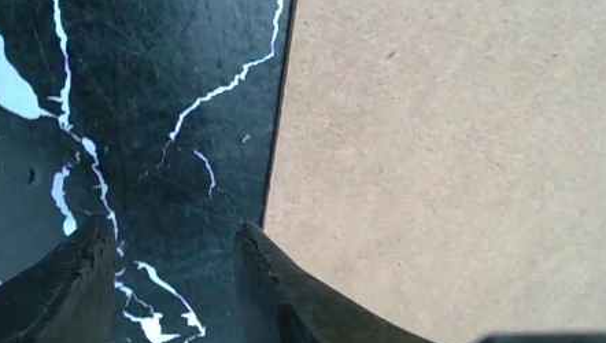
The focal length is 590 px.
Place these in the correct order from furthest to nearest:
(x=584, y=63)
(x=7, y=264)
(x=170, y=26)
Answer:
(x=584, y=63), (x=7, y=264), (x=170, y=26)

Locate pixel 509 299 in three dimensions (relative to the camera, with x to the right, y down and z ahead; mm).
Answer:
(75, 48, 241)

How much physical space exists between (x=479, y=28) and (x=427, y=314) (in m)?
0.115

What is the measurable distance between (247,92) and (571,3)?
0.084m

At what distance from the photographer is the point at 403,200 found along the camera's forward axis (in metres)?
0.186

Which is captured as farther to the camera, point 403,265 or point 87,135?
point 403,265

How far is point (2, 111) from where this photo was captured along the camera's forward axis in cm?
12.3

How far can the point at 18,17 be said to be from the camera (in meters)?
0.113

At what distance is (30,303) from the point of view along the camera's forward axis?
8.3 centimetres

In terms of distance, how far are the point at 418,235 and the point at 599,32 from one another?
75 millimetres

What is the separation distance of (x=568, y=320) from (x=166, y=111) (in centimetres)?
20.2

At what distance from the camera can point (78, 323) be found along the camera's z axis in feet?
0.297

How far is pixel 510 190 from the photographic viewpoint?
19.9cm

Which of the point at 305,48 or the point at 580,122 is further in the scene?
the point at 580,122

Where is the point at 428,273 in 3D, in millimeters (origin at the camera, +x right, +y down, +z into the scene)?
(41, 34, 214)

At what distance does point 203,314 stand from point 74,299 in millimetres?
106

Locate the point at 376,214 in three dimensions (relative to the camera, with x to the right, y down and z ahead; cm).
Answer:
(2.1, 1.3, 18.7)

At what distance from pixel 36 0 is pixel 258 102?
5.8cm

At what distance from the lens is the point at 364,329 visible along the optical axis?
0.268 feet

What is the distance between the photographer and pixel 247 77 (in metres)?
0.142

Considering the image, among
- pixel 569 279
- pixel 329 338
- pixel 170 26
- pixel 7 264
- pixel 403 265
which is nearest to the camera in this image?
pixel 329 338

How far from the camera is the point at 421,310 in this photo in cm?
22.8

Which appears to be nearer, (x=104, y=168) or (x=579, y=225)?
(x=104, y=168)
